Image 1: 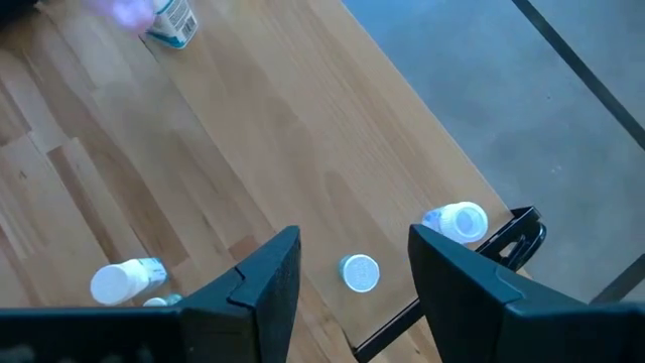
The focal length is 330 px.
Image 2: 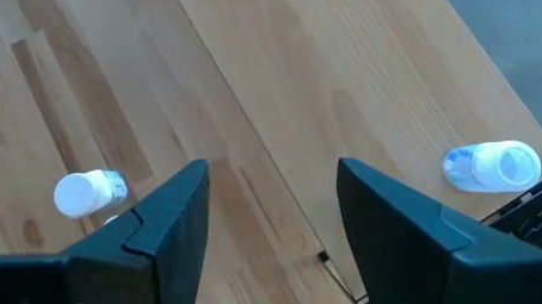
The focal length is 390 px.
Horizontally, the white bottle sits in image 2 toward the right.
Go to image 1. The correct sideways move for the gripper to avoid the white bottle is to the left.
